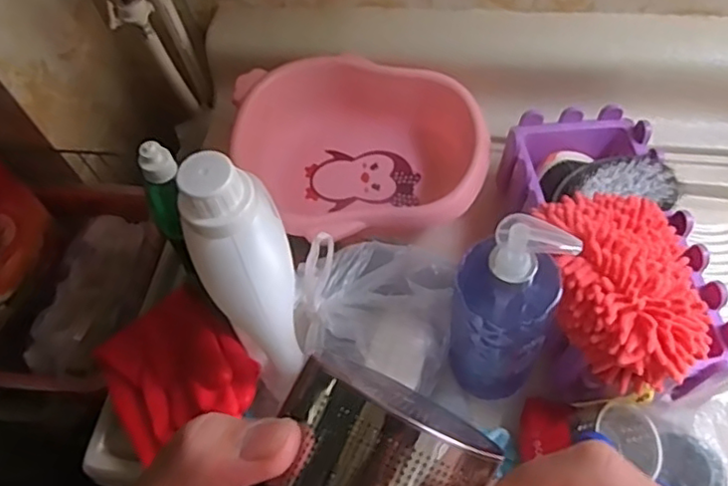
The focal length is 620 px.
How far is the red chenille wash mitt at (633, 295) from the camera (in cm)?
54.6
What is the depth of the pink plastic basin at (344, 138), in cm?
73.9
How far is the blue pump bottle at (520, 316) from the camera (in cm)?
52.5
